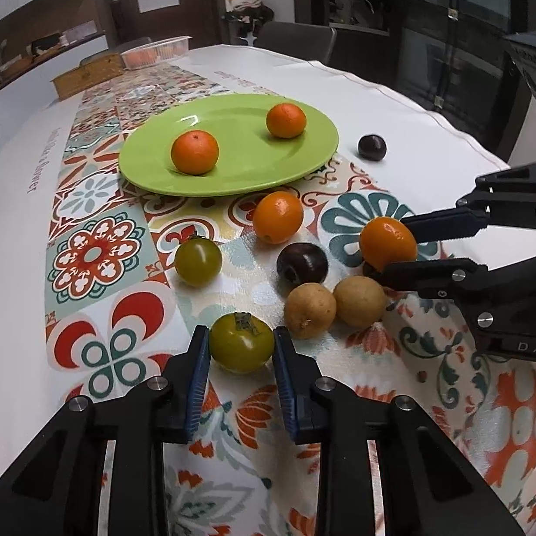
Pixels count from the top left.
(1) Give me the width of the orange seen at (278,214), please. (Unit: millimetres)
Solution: 28 mm
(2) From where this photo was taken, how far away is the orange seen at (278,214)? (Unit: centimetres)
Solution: 15.6 cm
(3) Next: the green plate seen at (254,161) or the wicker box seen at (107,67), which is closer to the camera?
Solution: the green plate
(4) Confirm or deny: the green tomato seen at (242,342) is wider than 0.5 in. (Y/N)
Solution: Y
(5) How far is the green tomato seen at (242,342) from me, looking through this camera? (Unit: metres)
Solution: 0.106 m
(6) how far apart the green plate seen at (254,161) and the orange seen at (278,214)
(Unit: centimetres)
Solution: 9.4 cm
